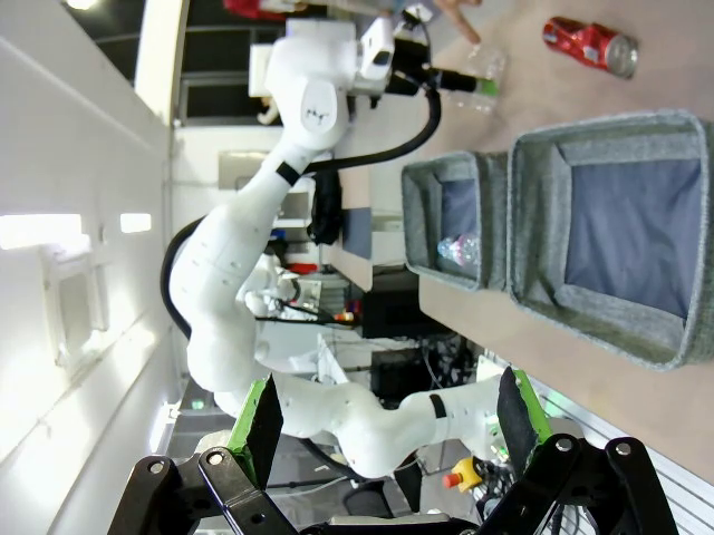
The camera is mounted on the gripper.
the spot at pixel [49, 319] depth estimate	2008 mm
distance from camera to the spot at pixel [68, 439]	2008 mm
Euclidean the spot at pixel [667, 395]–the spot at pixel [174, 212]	5685 mm
